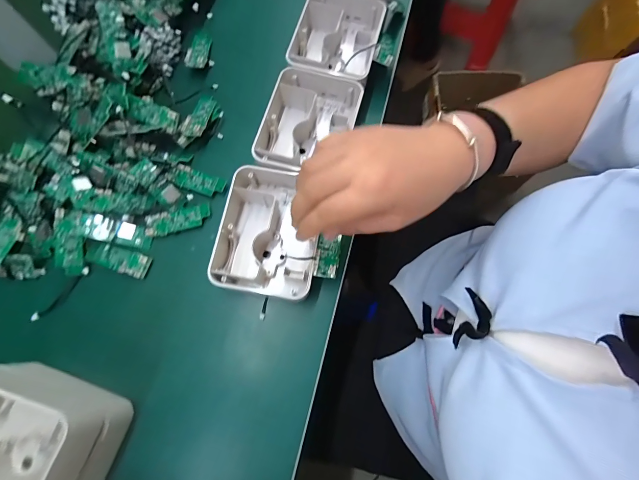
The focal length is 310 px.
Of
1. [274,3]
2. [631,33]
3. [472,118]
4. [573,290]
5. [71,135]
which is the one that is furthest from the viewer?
[631,33]

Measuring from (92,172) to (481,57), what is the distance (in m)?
1.425

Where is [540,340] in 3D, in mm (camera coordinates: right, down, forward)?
(151, 68, 214)

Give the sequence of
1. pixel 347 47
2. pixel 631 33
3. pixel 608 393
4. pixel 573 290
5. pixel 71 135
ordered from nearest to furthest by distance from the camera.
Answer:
pixel 608 393
pixel 573 290
pixel 71 135
pixel 347 47
pixel 631 33

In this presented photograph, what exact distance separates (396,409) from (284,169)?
0.321 metres

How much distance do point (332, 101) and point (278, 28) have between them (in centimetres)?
23.5

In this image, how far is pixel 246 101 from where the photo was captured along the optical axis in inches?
17.14

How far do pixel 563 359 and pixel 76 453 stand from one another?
0.371 metres

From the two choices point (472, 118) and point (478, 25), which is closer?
point (472, 118)

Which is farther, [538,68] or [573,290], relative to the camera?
[538,68]

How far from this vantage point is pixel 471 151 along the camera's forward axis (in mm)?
249

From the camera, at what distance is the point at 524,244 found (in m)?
0.258

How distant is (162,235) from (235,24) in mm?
338

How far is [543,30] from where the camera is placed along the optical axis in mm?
1313

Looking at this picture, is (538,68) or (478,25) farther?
(538,68)

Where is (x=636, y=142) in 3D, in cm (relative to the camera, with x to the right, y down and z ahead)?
(23.8, -7.3, 23.6)

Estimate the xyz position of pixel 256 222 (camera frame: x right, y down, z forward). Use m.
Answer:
(-0.070, -0.019, 0.351)

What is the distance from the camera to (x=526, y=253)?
0.252m

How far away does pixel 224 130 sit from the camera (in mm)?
386

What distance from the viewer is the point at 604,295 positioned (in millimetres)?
191

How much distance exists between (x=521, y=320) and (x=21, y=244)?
0.483 meters

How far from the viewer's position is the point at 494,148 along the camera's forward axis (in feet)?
0.858

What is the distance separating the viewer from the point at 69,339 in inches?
13.04
